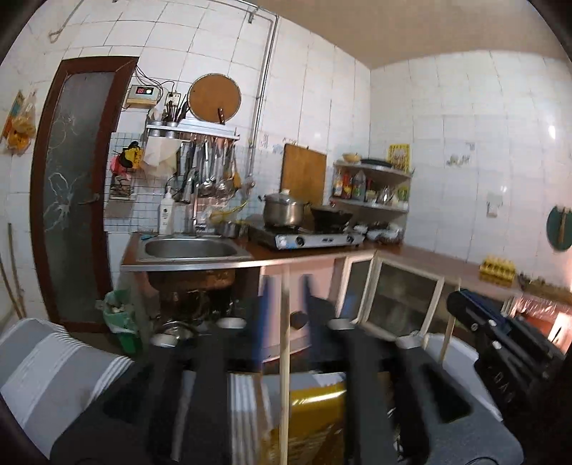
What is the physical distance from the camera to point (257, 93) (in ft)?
4.50

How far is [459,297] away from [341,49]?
255.3 cm

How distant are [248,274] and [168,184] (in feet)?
2.34

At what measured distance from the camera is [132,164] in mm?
876

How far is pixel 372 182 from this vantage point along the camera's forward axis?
6.167 ft

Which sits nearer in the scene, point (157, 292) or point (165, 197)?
point (165, 197)

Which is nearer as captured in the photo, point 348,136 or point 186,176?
point 186,176

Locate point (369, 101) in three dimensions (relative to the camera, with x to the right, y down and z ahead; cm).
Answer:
(93.9, -142.6, 206.2)

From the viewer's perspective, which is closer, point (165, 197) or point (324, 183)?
point (165, 197)

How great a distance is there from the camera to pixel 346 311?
1461mm

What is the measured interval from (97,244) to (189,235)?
24.72 inches

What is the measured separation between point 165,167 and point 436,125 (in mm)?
2143

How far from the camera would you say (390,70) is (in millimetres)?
1788

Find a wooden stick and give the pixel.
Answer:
(284,358)

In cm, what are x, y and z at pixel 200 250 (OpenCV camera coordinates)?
(-41.0, 10.6, 100.2)

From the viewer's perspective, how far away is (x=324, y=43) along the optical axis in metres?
1.60

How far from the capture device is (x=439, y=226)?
1.55m

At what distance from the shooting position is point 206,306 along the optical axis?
46.87 inches
